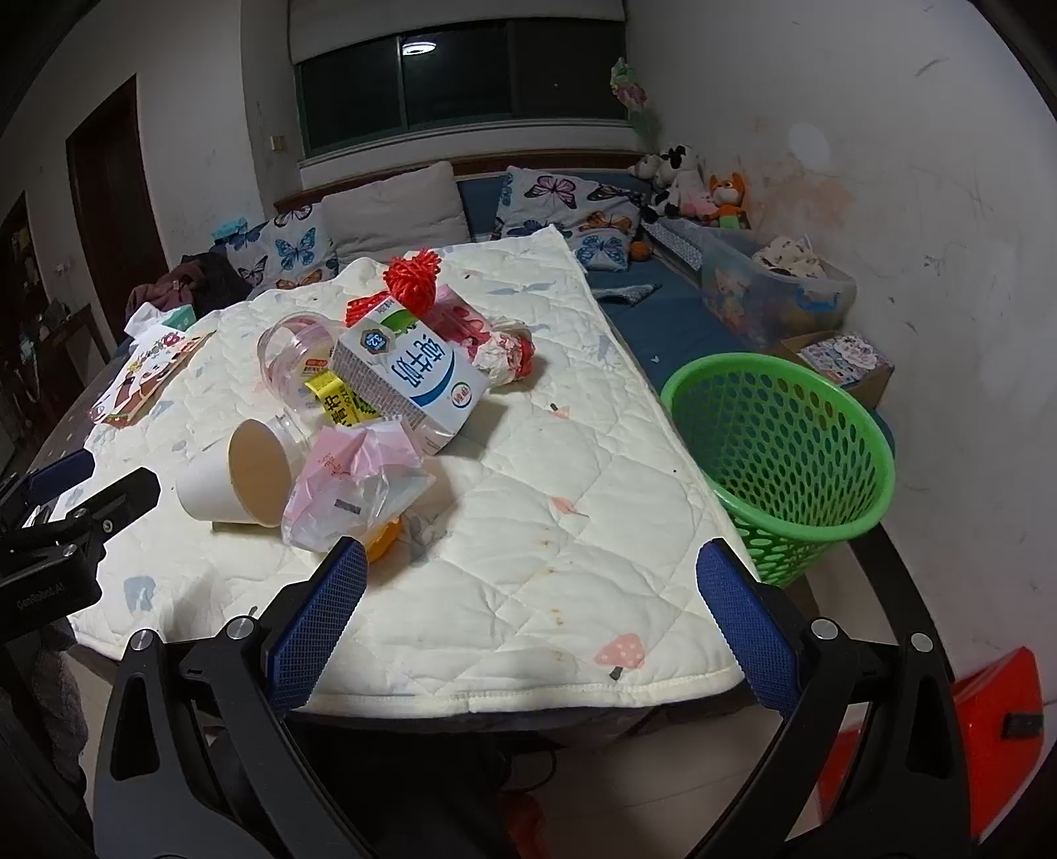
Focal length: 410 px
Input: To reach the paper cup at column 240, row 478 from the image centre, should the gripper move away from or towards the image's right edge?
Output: away from
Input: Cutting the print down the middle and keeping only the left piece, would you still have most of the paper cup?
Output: yes
